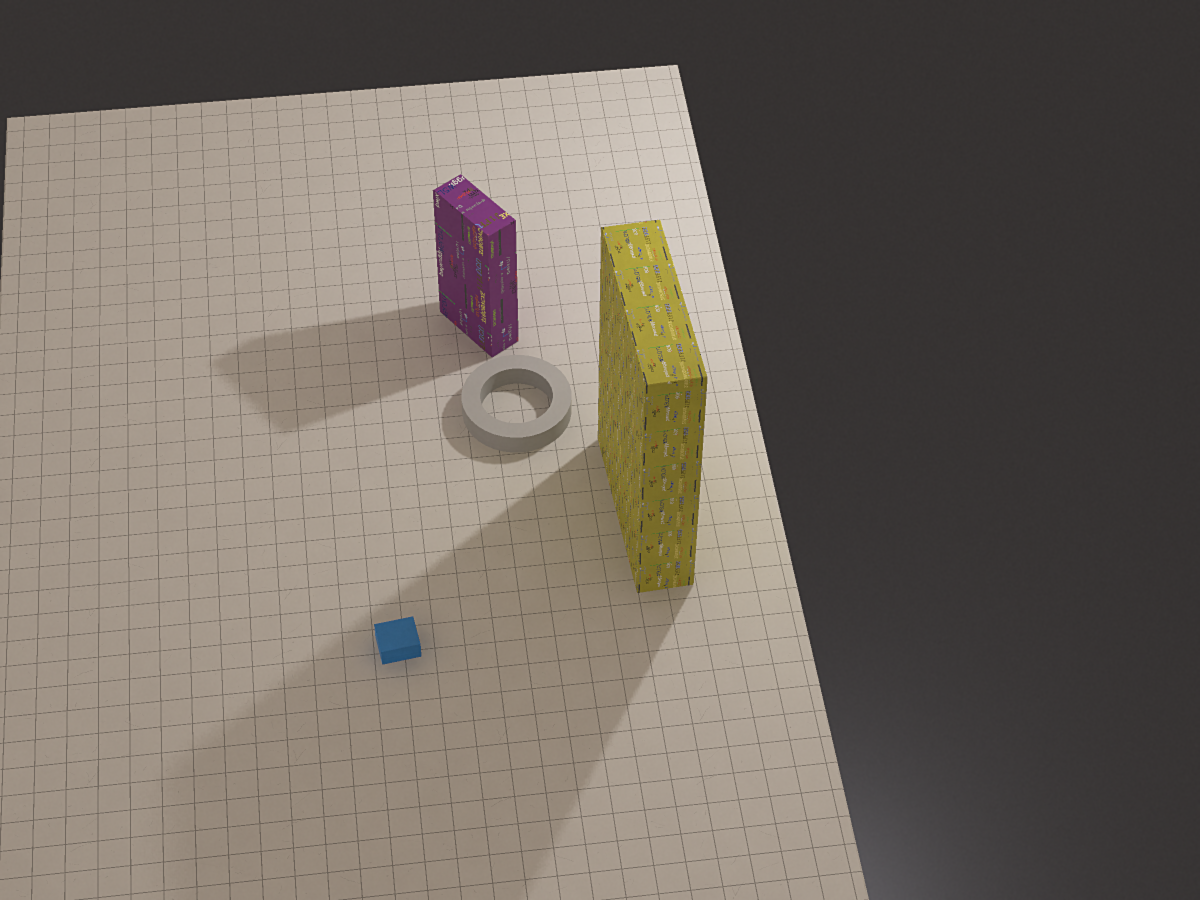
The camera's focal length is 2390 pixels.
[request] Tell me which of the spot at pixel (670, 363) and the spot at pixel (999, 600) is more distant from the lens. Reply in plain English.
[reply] The spot at pixel (999, 600) is farther.
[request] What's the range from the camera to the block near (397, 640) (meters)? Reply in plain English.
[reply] Around 2.30m.
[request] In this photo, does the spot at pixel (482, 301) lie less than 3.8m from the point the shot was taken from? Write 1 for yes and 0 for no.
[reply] 1
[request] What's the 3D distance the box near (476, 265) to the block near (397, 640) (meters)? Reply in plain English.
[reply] It comes to 0.42m.
